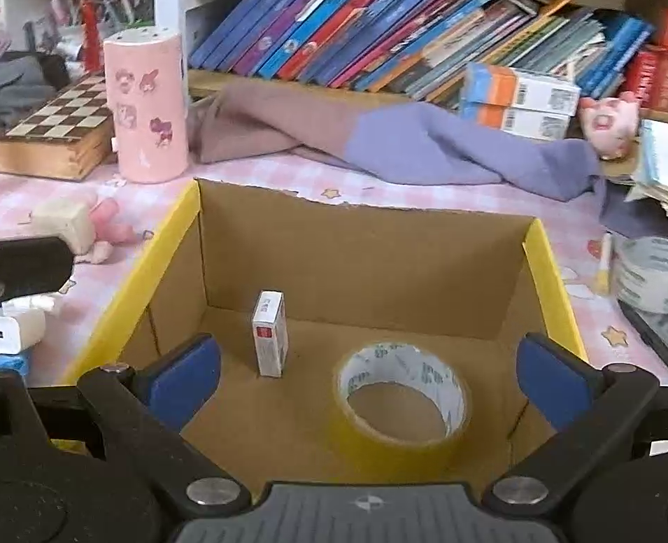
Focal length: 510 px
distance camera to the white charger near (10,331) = 0.317 m
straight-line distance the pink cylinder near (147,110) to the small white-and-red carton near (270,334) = 0.312 m
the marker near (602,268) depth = 0.478 m
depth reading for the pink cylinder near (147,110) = 0.510 m
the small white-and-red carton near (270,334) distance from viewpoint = 0.336 m
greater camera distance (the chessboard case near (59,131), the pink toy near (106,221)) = The chessboard case
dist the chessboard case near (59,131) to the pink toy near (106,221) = 0.181 m
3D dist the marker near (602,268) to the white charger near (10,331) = 0.524 m
